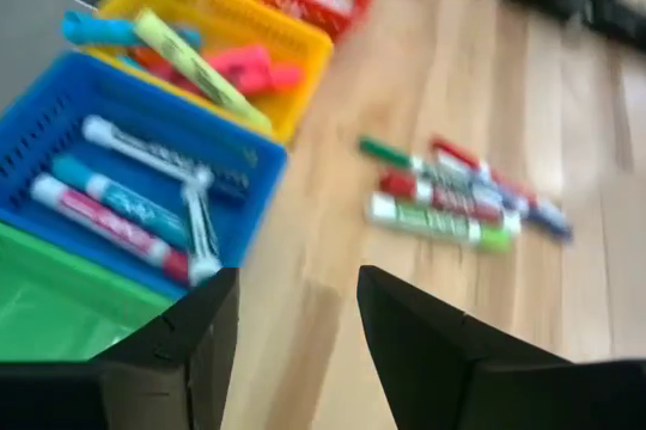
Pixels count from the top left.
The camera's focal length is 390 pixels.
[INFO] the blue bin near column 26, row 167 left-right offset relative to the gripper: Left by 6.2 inches.
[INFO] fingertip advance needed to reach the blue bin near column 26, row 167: 5.3 inches.
